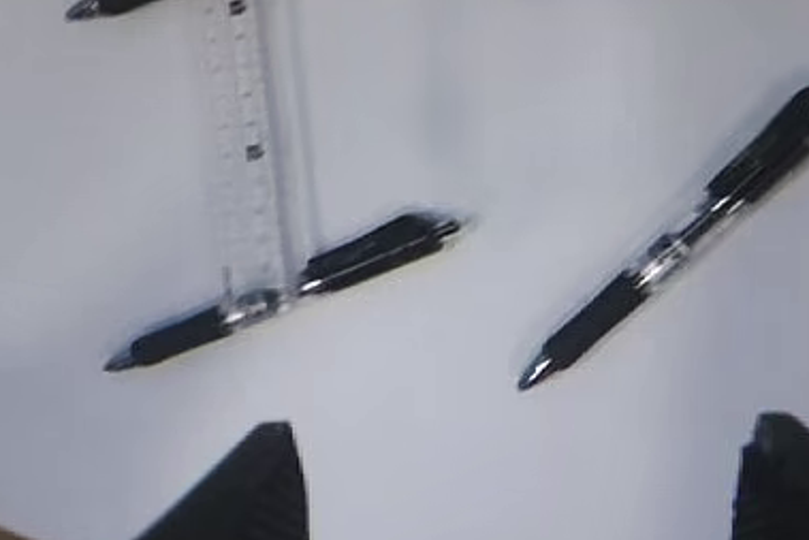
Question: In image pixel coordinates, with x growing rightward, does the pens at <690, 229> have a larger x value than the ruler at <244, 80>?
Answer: yes

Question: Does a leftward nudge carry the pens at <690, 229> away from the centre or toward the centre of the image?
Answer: toward the centre

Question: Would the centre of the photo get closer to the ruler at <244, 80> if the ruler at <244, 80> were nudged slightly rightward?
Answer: yes

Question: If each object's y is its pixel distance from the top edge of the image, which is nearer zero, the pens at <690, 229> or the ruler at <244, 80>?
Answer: the ruler

